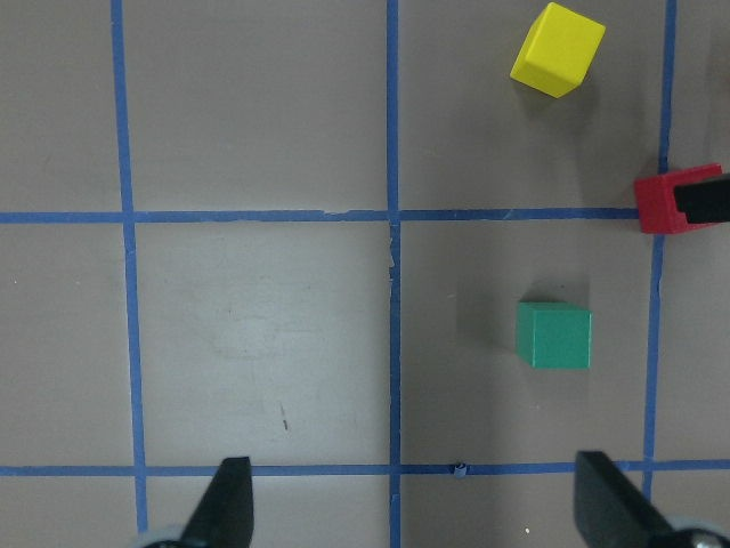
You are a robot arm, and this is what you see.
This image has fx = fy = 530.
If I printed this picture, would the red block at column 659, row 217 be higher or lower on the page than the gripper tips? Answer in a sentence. The red block at column 659, row 217 is higher in the picture.
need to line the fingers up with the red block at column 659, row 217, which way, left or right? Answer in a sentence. Measured against the claw, the red block at column 659, row 217 lies right.
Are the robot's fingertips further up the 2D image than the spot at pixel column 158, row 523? Yes.
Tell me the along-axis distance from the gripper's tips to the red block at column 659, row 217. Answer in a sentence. The gripper's remaining advance to be level with the red block at column 659, row 217 is 29.9 centimetres.
